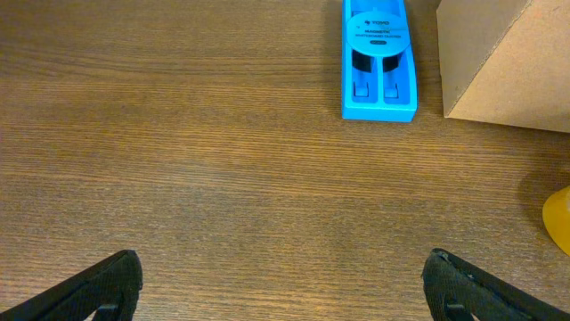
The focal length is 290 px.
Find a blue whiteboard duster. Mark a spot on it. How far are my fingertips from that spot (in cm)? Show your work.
Where the fingertips would meet: at (282, 263), depth ≈ 9.5 cm
Blue whiteboard duster: at (378, 67), depth ≈ 22.2 cm
Forward = object depth − fingertip depth = 22.2 − 9.5 = 12.7 cm
Right of the fingertips ≈ 7.3 cm
Down from the fingertips ≈ -10.6 cm
Distance = √(forward² + right² + down²) = √(12.7² + 7.3² + (-10.6)²) = 18.1 cm
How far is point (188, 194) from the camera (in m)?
0.205
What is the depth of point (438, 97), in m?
0.235
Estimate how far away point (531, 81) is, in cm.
17.6
